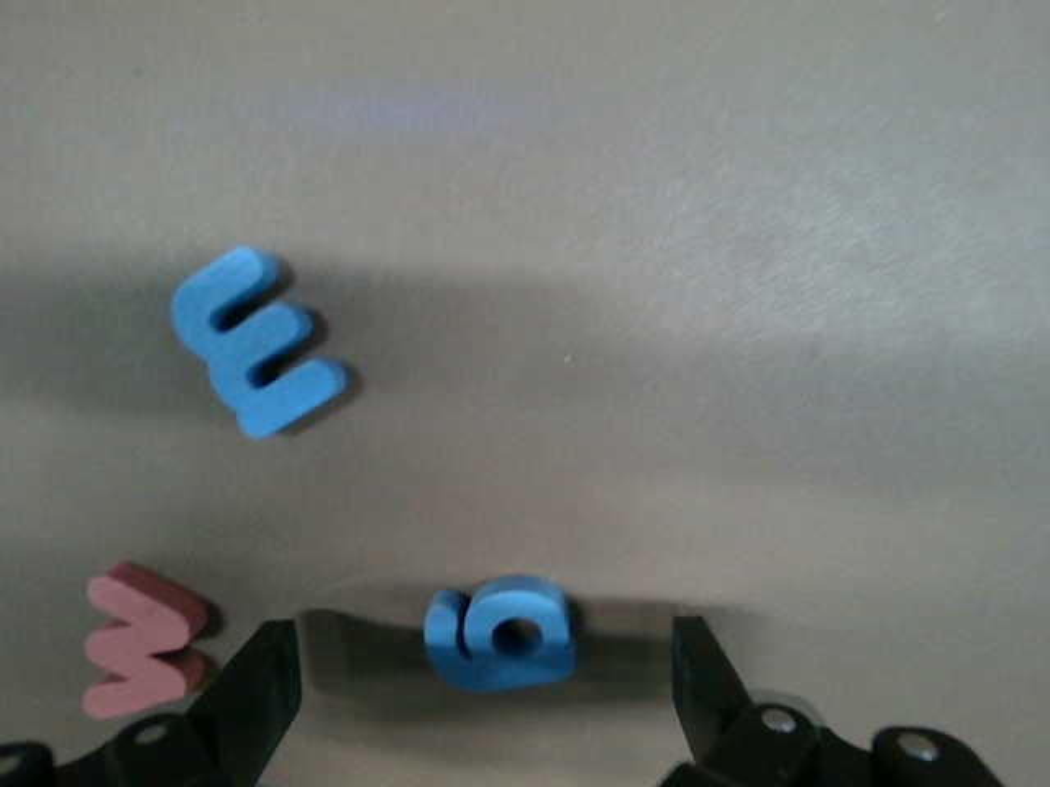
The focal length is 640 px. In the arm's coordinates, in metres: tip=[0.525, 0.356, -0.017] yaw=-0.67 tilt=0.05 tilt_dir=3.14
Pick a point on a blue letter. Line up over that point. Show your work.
Blue letter: at (499, 633)
Where the gripper would land: (486, 627)
Offset right in the image: about 0.005 m
Offset up in the image: about 0.007 m
Image right, in the arm's axes = (cos(yaw), sin(yaw)) = (cos(-0.67), sin(-0.67)) = (0.784, -0.621)
Image up, in the arm's axes = (-sin(yaw), cos(yaw)) = (0.621, 0.784)
Move = offset right * image right + offset up * image up = 0.005 * (0.784, -0.621) + 0.007 * (0.621, 0.784) = (0.008, 0.002) m
Goal = tip + move = (0.525, 0.356) + (0.008, 0.002) = (0.533, 0.358) m
Distance to move = sqrt(0.008^2 + 0.002^2) = 0.008 m
Lined up before moving (within 0.02 m)? 0.008 < 0.02, so yes
